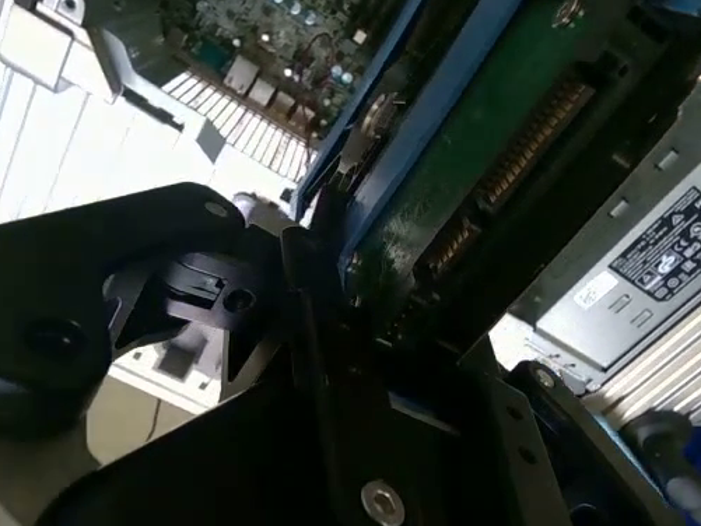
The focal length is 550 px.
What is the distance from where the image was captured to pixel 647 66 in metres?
0.079

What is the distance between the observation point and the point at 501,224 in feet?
0.302

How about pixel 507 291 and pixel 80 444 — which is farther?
pixel 507 291

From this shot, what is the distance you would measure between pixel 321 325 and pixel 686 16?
0.069 m

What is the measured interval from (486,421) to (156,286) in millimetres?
61

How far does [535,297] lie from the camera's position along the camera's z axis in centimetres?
36.8

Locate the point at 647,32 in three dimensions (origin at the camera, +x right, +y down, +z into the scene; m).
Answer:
(0.043, -0.033, 0.079)

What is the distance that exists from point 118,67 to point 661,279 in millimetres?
338

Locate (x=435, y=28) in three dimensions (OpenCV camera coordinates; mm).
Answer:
(21, -59, 138)

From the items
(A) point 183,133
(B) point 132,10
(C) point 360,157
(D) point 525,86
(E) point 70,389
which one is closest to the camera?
(E) point 70,389

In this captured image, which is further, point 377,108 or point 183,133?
point 183,133

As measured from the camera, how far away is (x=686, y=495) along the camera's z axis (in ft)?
1.894

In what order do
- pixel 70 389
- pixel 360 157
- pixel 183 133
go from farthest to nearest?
1. pixel 183 133
2. pixel 360 157
3. pixel 70 389

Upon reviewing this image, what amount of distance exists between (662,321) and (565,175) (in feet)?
1.040

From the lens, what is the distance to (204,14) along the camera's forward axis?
404 mm

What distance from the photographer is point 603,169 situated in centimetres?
8.6

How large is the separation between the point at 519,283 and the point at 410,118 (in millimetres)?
46

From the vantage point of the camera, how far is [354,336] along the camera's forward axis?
0.091m

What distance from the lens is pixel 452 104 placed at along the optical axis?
4.17 inches

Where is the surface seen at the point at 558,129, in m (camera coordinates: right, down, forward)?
(0.032, -0.021, 0.085)

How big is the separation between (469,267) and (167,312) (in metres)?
0.054

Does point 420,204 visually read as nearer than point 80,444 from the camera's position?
No

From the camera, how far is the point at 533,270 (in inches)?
3.75
